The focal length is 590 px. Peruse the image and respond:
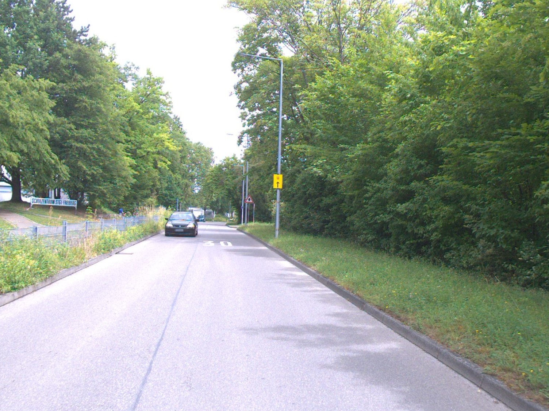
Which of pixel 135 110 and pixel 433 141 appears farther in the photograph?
pixel 135 110

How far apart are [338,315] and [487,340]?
289 centimetres

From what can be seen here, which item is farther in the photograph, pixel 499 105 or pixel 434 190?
pixel 434 190

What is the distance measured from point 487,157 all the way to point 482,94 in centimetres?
171

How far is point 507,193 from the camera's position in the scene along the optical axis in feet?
42.5

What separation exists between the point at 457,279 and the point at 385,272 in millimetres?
1417

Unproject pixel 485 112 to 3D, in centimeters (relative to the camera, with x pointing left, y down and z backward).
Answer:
(-459, -193, -1273)

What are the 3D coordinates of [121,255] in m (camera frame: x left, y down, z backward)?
(5.10, 1.58, -19.78)

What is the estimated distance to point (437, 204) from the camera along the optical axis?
13.5m

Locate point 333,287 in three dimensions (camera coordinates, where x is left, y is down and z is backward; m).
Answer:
(-1.18, 1.56, -11.71)

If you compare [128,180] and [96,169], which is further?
[128,180]

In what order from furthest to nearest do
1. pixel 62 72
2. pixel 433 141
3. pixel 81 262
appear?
pixel 62 72, pixel 81 262, pixel 433 141

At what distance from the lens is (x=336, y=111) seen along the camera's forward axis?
2175 cm

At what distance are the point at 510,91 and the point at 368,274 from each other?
3.98 metres

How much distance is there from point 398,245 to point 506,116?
6.63 metres

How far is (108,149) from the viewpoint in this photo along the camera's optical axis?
53059 mm

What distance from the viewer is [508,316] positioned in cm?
646

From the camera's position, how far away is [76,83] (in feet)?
165

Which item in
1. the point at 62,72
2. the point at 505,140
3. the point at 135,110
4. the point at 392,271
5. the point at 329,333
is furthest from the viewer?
the point at 135,110

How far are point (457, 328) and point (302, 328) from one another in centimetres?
199

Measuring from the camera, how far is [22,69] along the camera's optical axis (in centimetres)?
4537

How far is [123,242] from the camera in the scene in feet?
73.3

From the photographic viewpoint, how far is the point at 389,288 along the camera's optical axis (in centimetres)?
886
